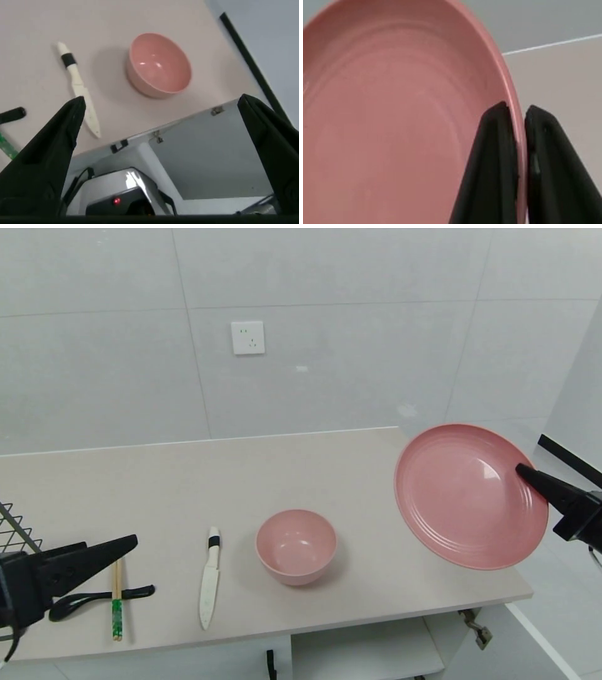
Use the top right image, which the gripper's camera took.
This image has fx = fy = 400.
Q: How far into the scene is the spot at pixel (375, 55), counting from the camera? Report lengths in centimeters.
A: 17.2 centimeters
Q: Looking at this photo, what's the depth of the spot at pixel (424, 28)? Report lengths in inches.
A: 6.2 inches
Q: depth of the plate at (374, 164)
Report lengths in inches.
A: 6.5 inches
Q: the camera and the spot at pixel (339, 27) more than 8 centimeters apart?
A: Yes
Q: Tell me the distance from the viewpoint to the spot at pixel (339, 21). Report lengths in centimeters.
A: 17.5 centimeters
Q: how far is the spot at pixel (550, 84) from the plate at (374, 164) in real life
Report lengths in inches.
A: 20.0 inches
